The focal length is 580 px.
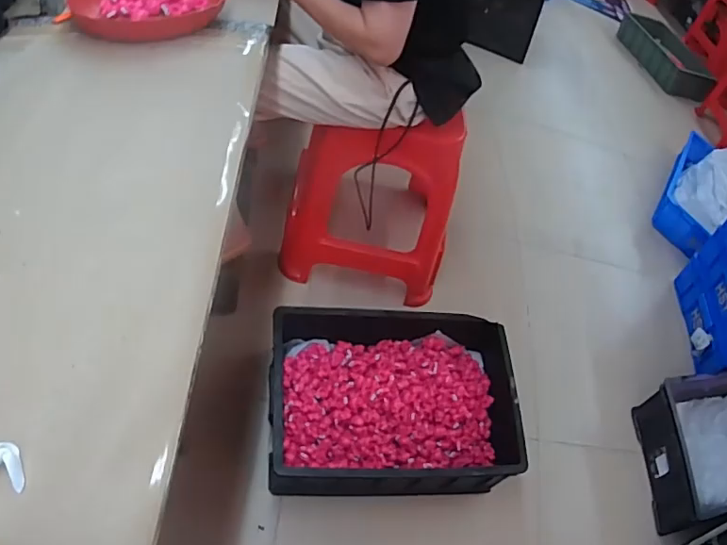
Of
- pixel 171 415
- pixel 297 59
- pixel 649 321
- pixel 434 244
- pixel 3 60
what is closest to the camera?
pixel 171 415

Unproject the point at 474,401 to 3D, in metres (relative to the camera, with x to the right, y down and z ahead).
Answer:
(0.260, 0.278, 1.276)

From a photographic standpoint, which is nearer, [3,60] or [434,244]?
[3,60]

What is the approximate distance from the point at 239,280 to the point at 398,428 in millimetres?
574

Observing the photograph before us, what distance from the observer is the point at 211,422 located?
1168 millimetres

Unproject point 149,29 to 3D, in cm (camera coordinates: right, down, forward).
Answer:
(-29.3, -37.1, 77.0)

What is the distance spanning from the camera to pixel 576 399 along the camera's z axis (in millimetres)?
1501

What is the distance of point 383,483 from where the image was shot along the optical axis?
3.636 ft

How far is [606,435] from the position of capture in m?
1.470

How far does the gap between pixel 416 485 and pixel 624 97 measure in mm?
2668

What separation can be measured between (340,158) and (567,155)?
153.6 cm

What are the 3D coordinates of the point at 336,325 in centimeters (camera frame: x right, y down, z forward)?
(-6.3, 11.9, 132.5)

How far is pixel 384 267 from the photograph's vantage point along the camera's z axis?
1403mm

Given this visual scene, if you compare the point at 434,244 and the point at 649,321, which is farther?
the point at 649,321

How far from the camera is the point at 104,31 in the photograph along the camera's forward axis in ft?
2.481

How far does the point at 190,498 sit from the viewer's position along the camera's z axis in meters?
1.077

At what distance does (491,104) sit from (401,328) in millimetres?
1536

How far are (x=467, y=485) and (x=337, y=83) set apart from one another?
33.04 inches

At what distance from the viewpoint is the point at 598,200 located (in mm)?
2090

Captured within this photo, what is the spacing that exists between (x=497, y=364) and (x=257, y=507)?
62.6cm

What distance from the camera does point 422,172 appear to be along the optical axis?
1.225m

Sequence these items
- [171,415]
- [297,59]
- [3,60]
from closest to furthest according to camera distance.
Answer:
[171,415] < [3,60] < [297,59]
